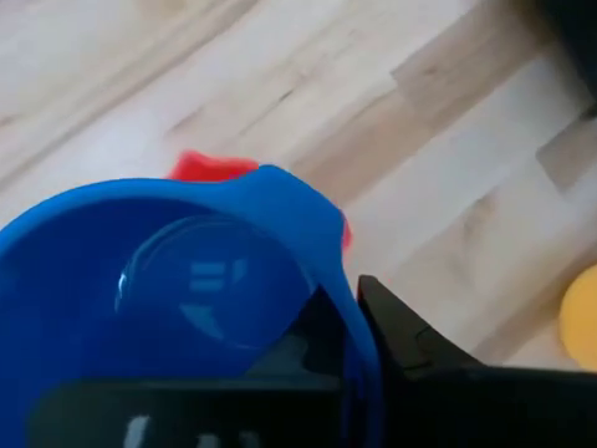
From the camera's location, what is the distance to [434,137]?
0.221m

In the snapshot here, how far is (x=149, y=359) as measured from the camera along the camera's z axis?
0.129 metres

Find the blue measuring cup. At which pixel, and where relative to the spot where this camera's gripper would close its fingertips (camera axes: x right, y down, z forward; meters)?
[137, 310], offset (-0.065, 0.009, 0.024)

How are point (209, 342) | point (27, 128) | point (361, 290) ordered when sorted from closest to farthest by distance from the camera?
point (361, 290), point (209, 342), point (27, 128)

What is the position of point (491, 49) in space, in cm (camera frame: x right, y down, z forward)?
(10.7, -9.7, 22.0)

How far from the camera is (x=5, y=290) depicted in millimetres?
95

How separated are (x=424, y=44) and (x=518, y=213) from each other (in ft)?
0.357

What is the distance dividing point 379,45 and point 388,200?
83 millimetres

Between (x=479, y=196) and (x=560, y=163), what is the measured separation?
0.053 meters

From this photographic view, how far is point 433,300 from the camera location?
228 mm

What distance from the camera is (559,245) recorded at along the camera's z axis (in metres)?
0.233

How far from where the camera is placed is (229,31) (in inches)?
8.15

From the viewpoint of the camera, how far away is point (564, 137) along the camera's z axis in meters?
0.228

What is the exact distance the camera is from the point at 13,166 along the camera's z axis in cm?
20.2

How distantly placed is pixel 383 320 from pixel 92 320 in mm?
90

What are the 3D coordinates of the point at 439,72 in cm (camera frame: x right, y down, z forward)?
(7.7, -8.2, 21.9)

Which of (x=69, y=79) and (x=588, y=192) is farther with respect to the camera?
(x=588, y=192)

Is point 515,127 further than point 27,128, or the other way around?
point 515,127
